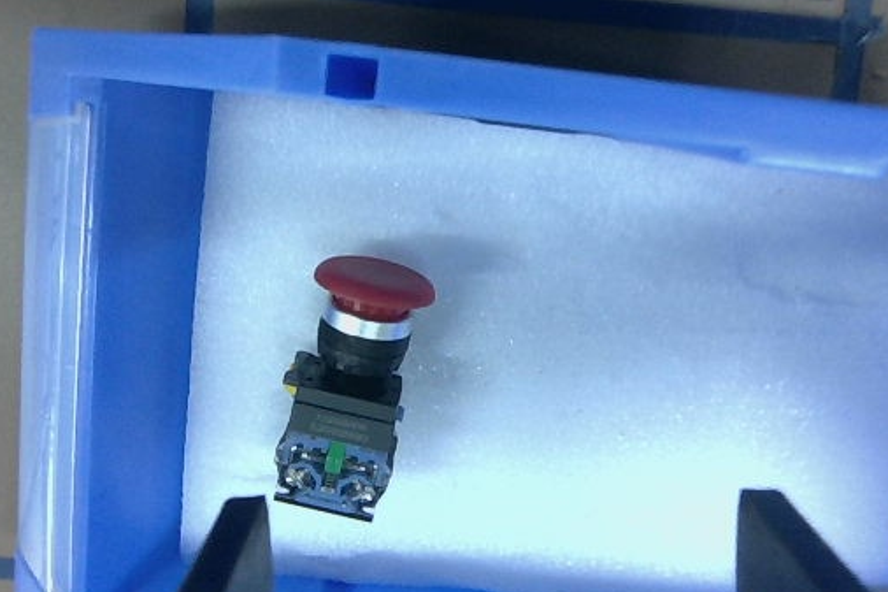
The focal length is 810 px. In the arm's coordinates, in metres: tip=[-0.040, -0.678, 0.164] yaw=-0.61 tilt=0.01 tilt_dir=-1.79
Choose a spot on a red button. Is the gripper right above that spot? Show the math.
Red button: pixel (372, 288)
Where the gripper would land: (472, 352)
Gap right in the image ~ -0.032 m
Gap up in the image ~ 0.028 m
Image right, in the arm's axes = (cos(yaw), sin(yaw)) = (cos(-0.61), sin(-0.61)) = (0.820, -0.573)
Image up, in the arm's axes = (-sin(yaw), cos(yaw)) = (0.573, 0.820)
Move = gap right * image right + gap up * image up = -0.032 * (0.820, -0.573) + 0.028 * (0.573, 0.820) = (-0.010, 0.041) m
New position = tip + move = (-0.040, -0.678) + (-0.010, 0.041) = (-0.050, -0.637) m
Distance to move = sqrt((-0.010)**2 + 0.041**2) = 0.042 m
Lined up (within 0.02 m)? 0.042 >= 0.02, so no
